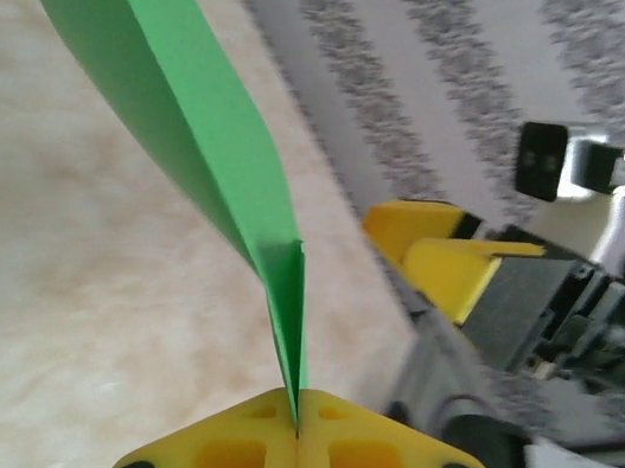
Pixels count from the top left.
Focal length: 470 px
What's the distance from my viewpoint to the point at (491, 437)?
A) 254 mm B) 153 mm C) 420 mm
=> C
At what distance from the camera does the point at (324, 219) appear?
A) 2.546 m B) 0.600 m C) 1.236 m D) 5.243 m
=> B
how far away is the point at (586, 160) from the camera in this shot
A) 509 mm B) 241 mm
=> B
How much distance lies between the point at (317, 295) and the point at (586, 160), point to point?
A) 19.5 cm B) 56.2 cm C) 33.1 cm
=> C
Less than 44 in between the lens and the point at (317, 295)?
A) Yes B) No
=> A
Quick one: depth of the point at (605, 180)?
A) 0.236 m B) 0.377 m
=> A
